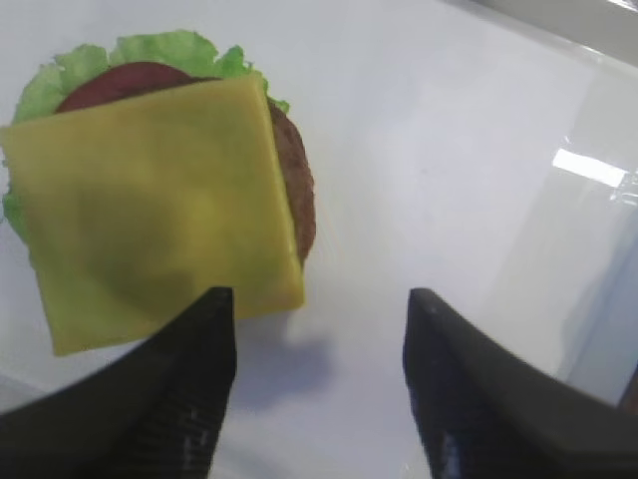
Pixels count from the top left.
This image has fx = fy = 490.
how far up or down should you move the gripper, in its own frame, to line up on the cheese slice located at <152, 195>? Tell me briefly.
Answer:
Approximately 2cm up.
What is the projected distance from the fingertips to the cheese slice located at <152, 195> along the approach direction? Tell me briefly.
Answer:
6cm from the fingertips.
How far left or right should I steer the arm to line up with the cheese slice located at <152, 195>? Tell me briefly.
Answer:
6cm left or so.
